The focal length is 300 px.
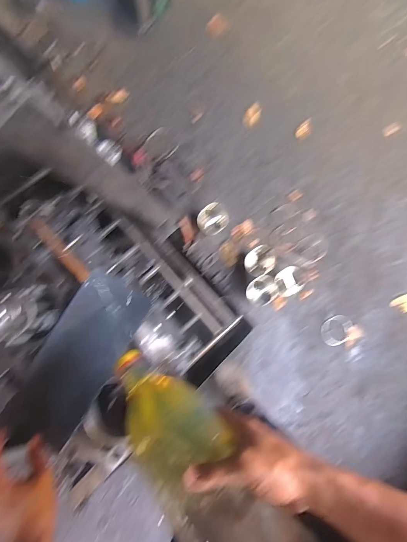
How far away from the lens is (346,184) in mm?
1102

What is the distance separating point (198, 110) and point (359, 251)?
0.79m

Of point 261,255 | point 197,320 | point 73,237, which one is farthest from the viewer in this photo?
point 261,255

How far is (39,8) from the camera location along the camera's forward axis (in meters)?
1.04

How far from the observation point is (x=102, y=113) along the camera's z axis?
1.01 m

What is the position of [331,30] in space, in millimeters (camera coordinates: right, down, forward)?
(489, -917, 1150)

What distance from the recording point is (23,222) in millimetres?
498

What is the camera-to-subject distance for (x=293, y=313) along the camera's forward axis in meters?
1.06

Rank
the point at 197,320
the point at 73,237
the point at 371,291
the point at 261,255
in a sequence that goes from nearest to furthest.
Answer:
the point at 73,237 < the point at 197,320 < the point at 261,255 < the point at 371,291

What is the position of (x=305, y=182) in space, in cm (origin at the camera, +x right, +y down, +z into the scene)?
(37.9, -32.6, 111.1)

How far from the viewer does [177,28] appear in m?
1.07

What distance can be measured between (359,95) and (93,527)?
71.60 inches

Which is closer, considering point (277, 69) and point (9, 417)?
point (9, 417)

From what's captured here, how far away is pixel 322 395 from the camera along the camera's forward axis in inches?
41.87

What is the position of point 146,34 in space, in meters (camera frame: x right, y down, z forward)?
(-0.196, -0.820, 1.046)

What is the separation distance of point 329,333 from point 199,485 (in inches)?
36.17

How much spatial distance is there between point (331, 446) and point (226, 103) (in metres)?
1.27

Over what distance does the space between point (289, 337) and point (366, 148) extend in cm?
79.7

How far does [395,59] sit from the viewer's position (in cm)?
119.1

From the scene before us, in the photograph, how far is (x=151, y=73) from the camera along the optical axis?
1059mm

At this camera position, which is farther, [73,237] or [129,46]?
[129,46]

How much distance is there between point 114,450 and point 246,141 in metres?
1.02
